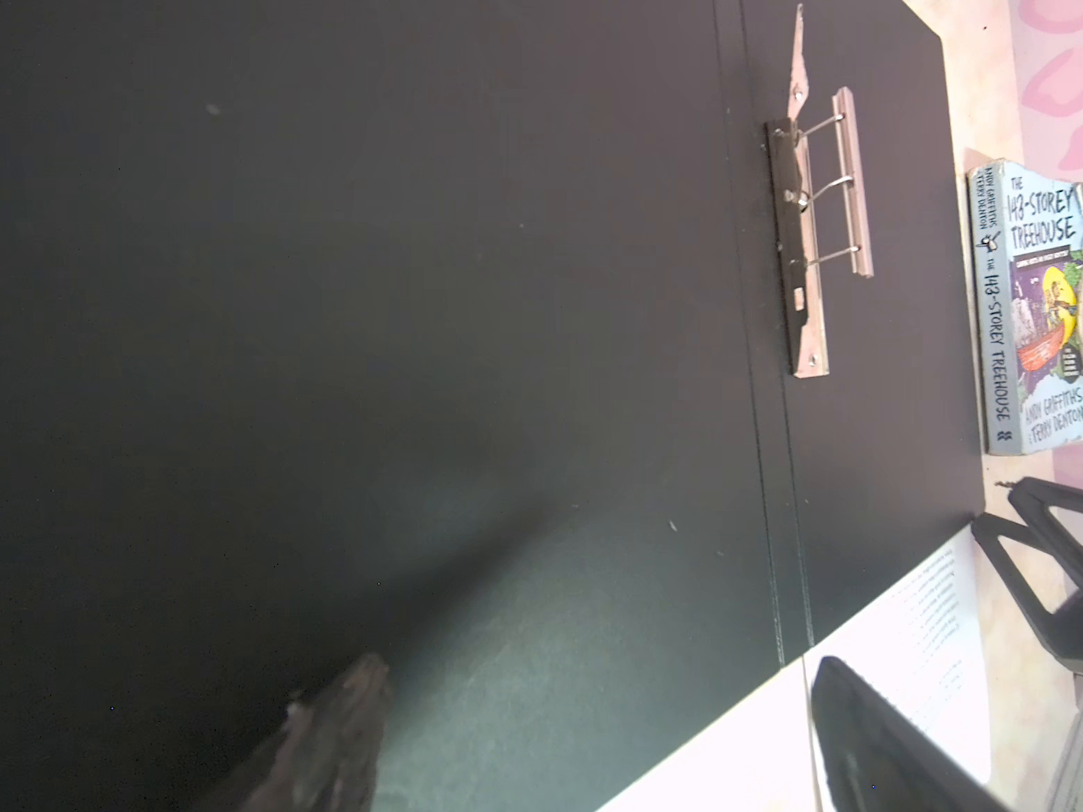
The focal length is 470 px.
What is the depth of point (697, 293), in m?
0.16
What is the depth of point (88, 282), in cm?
7.5
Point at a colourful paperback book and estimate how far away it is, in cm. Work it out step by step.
Pixel: (1025, 206)
Edge pixels: (1025, 169), (1042, 449)
Size in the image = √((1042 − 1025)² + (449 − 169)²) = 281 px
Physical size ≈ 19.2 cm
Depth = focal length × physical size ÷ size in the image = 470 × 19.2 ÷ 281 = 32.1 cm
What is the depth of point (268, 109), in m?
0.09
